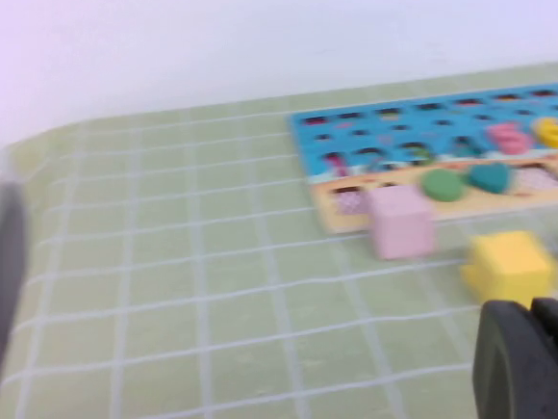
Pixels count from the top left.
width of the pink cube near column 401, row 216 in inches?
1.7
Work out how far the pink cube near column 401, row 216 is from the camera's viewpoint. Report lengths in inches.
14.9
